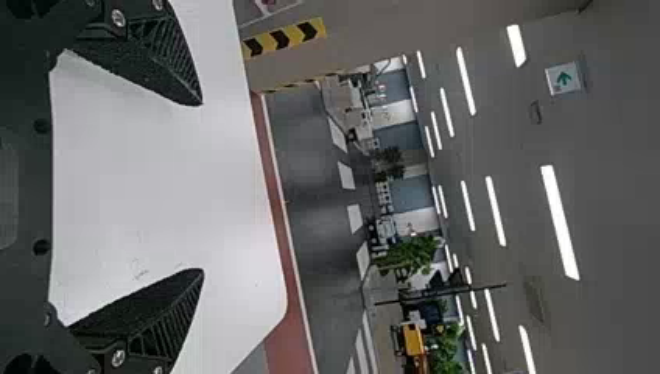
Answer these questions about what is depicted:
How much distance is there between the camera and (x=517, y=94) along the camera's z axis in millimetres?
4171

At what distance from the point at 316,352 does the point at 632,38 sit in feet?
11.648

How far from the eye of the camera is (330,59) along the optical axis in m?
2.628

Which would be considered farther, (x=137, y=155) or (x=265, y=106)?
(x=265, y=106)

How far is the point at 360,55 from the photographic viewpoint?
8.697 ft

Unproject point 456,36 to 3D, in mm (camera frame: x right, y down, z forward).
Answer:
(964, -1180, 2662)

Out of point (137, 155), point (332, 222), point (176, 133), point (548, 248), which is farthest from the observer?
point (332, 222)

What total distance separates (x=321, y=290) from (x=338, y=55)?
2.600 meters

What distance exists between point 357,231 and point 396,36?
5.386 m

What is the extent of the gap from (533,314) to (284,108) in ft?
15.812

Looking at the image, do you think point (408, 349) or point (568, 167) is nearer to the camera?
point (568, 167)

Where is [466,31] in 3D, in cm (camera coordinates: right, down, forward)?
(102.0, -119.6, 261.4)

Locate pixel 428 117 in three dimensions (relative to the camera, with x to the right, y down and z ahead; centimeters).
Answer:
(275.1, -199.5, 991.4)

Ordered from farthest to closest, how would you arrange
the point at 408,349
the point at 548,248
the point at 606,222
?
the point at 408,349 → the point at 548,248 → the point at 606,222

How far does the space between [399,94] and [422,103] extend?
1316mm

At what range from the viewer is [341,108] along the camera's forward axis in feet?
24.357

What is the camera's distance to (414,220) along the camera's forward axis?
1146.1cm

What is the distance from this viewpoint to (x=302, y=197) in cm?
403.5

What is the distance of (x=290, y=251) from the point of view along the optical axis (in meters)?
3.192

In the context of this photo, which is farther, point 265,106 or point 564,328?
point 564,328

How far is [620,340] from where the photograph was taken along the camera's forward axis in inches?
119.29

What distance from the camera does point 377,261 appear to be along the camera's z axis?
339.93 inches

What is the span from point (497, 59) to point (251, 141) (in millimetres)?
4953
